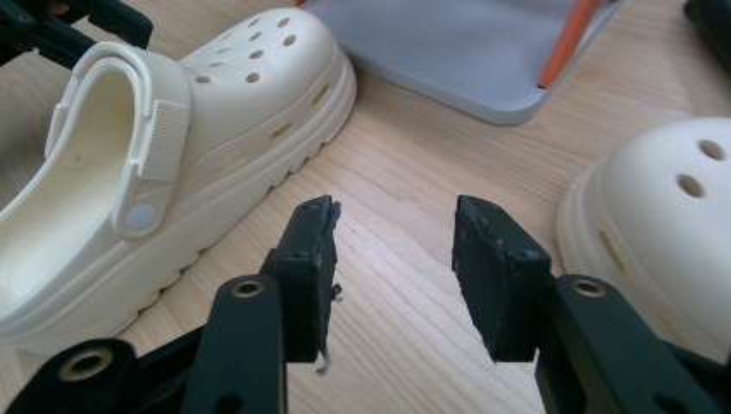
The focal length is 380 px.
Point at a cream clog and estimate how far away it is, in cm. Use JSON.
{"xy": [178, 135], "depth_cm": 17.7}
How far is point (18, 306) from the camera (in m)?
0.172
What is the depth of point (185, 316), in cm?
21.0
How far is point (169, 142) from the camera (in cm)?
17.5
